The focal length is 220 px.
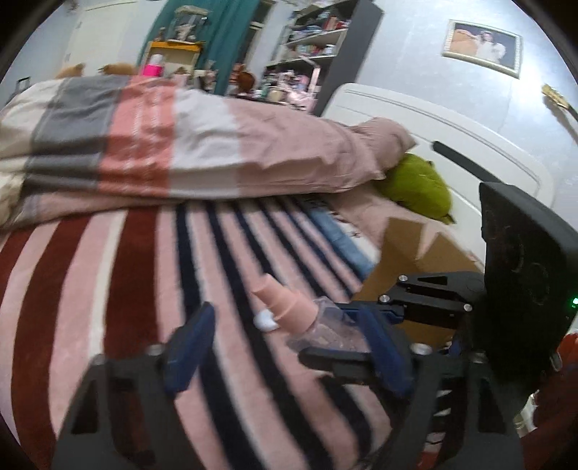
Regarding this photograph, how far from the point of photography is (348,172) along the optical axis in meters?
0.61

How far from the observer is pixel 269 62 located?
208.9 centimetres

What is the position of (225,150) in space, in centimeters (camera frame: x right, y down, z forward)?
(-13.9, -20.9, 45.0)

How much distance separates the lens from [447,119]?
27.38 inches

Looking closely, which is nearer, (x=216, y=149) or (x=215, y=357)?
(x=215, y=357)

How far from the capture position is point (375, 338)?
0.306ft

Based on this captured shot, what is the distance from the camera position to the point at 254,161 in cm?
47.9

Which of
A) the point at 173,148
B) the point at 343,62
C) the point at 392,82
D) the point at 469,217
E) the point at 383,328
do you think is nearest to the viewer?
the point at 383,328

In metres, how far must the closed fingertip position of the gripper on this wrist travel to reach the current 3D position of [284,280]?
0.24

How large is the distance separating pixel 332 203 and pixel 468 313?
62.9 cm

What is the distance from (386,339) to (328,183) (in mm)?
579

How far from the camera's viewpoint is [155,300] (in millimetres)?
244

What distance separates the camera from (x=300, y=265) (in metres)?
0.42

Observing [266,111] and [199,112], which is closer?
[199,112]

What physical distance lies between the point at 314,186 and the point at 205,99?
404mm

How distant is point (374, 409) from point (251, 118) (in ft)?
2.21

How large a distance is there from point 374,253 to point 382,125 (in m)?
0.45

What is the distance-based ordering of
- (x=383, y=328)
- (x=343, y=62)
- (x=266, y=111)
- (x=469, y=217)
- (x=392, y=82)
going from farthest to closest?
1. (x=343, y=62)
2. (x=392, y=82)
3. (x=469, y=217)
4. (x=266, y=111)
5. (x=383, y=328)

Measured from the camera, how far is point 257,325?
0.910ft

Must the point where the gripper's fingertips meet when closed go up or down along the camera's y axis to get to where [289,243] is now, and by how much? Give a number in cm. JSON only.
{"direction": "up", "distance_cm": 3.7}

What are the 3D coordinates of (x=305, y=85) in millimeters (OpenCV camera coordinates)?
(160, -1473, 1657)

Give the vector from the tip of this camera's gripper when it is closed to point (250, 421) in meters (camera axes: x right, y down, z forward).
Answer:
(-0.037, 0.144, 0.039)

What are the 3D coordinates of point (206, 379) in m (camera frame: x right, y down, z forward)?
(-0.087, 0.142, 0.191)

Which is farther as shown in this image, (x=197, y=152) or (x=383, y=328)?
(x=197, y=152)

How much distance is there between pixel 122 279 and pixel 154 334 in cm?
10.0

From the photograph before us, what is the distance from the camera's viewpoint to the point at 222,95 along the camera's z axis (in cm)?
217.4

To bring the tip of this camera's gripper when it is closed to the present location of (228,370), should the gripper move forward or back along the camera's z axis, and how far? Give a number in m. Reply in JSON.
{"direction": "forward", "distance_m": 0.081}
